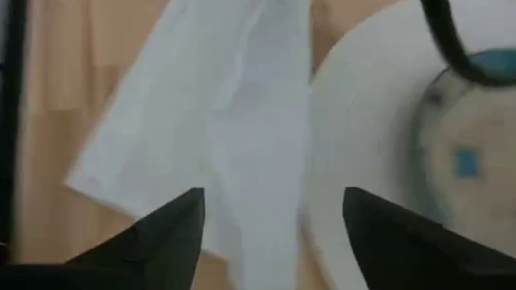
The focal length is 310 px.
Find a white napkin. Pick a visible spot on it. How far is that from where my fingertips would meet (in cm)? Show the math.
Where the fingertips would meet: at (274, 199), depth ≈ 10.9 cm
White napkin: at (213, 145), depth ≈ 23.7 cm
Ahead = object depth − fingertip depth = 23.7 − 10.9 = 12.8 cm
Right of the fingertips ≈ -3.3 cm
Down from the fingertips ≈ -2.0 cm
Total distance = √(ahead² + right² + down²) = √(12.8² + (-3.3)² + (-2.0)²) = 13.4 cm
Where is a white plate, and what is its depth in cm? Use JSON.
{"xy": [358, 153], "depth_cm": 24.0}
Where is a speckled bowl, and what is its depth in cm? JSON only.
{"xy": [488, 149], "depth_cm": 23.9}
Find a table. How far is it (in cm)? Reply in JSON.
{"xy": [59, 96], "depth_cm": 24.4}
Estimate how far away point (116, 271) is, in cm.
4.8
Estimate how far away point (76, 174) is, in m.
0.22
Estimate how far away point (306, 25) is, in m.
0.28
